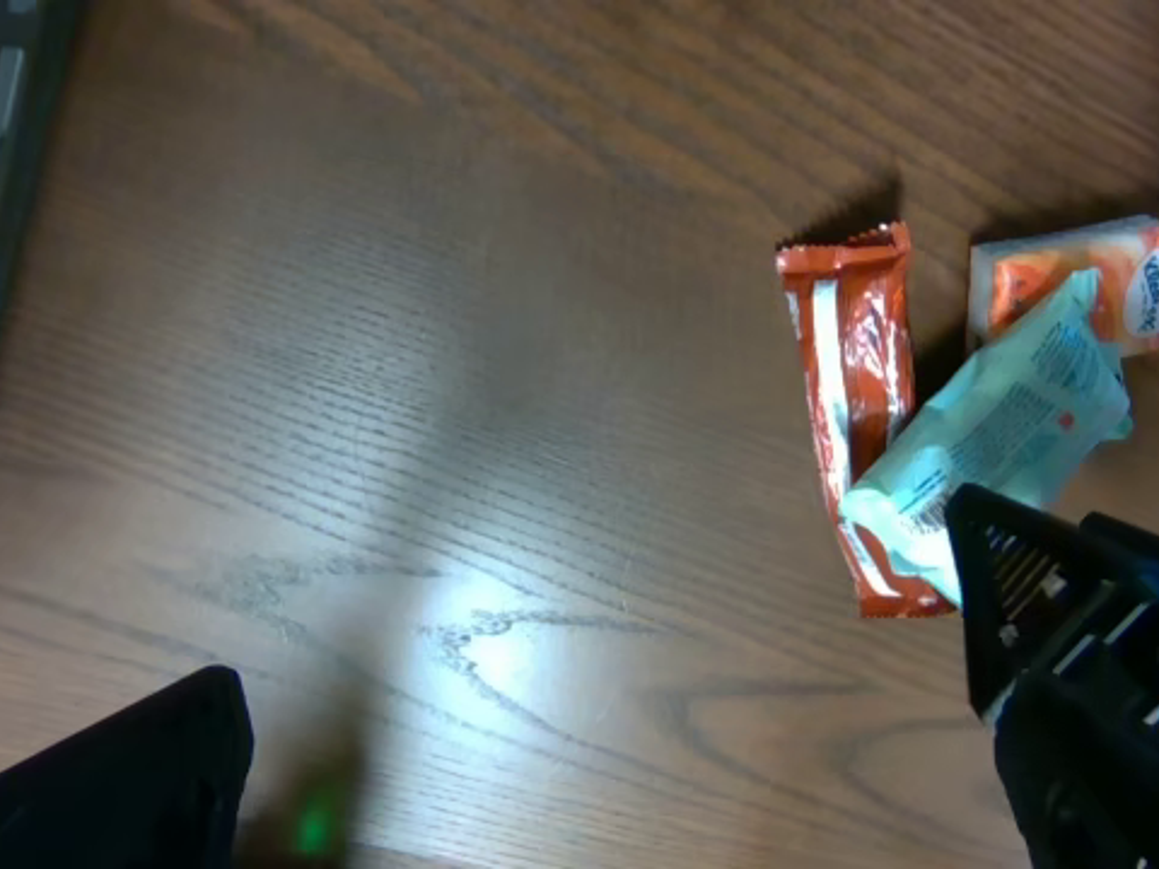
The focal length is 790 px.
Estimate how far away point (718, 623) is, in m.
0.372
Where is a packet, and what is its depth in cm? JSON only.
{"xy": [1005, 433], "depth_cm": 28.9}
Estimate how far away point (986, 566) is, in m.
0.253
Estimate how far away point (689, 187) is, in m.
0.300
